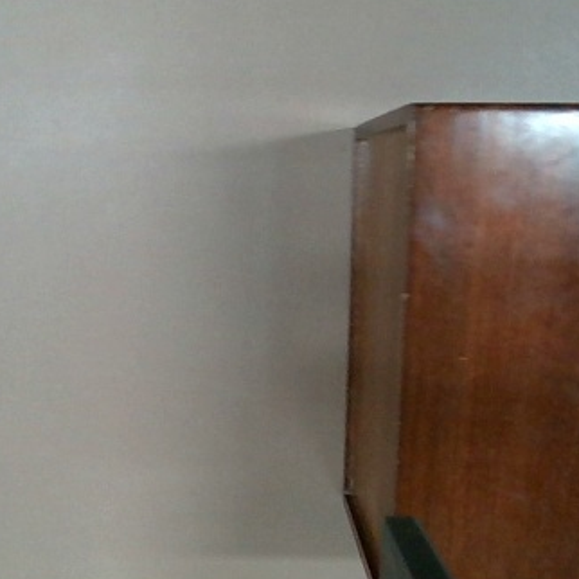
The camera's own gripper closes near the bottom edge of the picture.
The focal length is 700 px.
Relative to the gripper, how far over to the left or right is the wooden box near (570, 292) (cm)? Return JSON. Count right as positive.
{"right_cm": 22.0}
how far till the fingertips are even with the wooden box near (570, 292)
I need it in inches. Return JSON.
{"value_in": 10.0}
